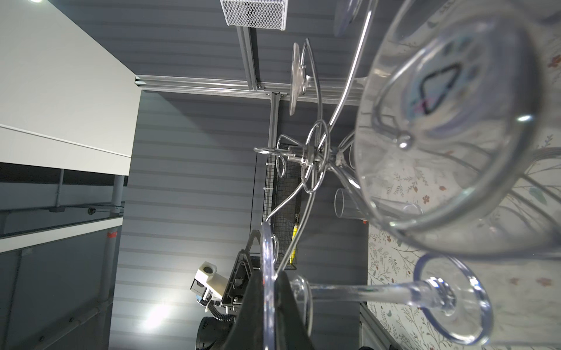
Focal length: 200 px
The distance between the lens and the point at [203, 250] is 75.2 cm.
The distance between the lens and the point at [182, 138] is 79.4 cm.
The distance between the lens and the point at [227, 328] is 36.9 cm.
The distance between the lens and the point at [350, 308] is 73.6 cm.
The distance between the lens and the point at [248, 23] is 35.4 cm.
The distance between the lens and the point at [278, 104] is 78.7 cm.
